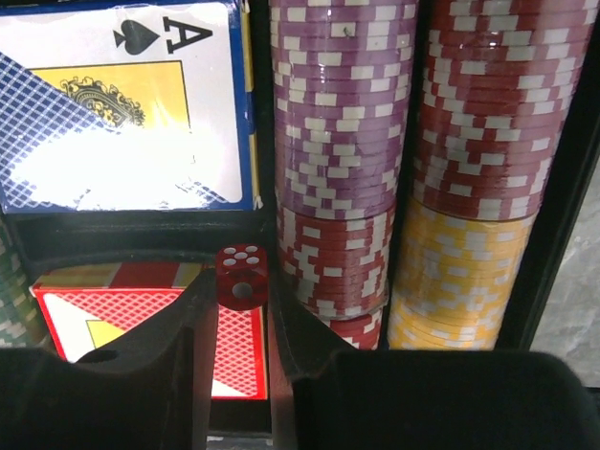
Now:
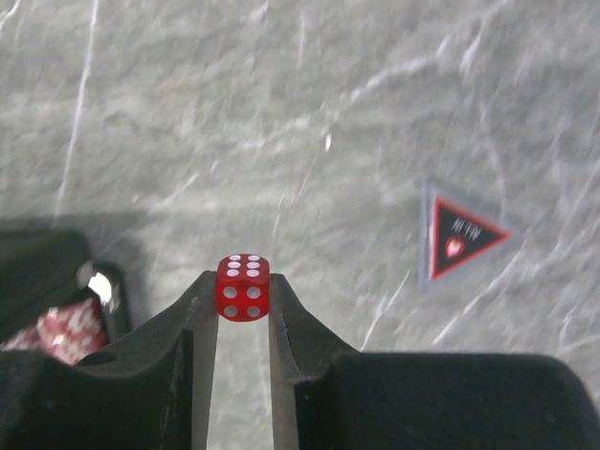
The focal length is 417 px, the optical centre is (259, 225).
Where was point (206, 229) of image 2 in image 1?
out of view
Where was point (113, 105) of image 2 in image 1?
out of view
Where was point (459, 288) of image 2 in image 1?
out of view
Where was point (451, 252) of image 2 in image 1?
out of view
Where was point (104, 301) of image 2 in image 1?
out of view
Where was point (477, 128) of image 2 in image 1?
out of view
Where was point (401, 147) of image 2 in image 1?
out of view
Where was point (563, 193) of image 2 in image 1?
out of view
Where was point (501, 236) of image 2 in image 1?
out of view
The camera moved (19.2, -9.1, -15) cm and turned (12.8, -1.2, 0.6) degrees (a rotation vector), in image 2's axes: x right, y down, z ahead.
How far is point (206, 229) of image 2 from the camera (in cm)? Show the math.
Same point in image 1: out of view, so can't triangulate
Depth by eye ≈ 27.6 cm
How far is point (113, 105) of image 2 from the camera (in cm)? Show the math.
Same point in image 1: out of view, so can't triangulate
Depth by eye ≈ 25.8 cm
